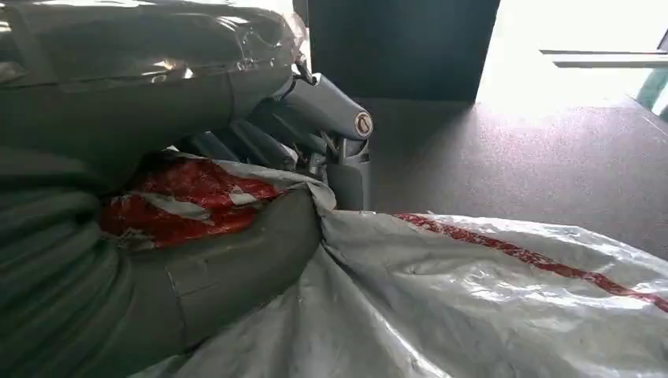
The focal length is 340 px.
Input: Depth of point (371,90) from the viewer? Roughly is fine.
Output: 35 cm
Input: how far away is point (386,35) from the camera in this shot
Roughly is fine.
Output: 31 cm
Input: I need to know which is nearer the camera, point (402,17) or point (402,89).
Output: point (402,17)
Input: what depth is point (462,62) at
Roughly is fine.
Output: 32 cm
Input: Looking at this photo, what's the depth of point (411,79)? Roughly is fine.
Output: 34 cm
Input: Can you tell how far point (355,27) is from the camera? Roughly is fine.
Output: 31 cm
